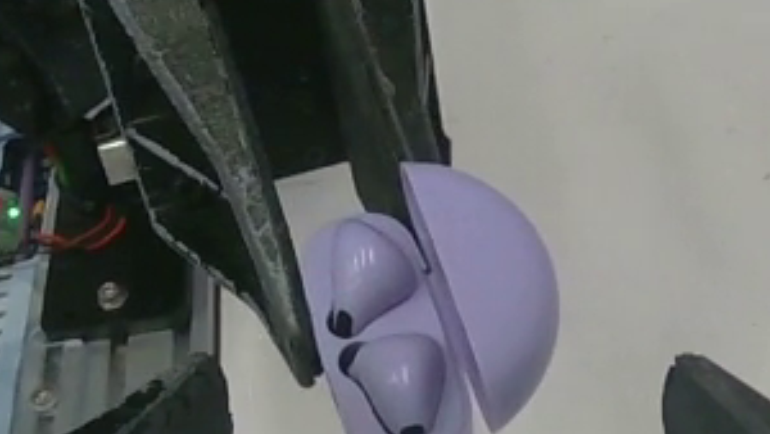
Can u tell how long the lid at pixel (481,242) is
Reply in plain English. Measured end to end, the lid at pixel (481,242) is approximately 3.8 centimeters.
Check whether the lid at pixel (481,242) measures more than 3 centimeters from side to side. no
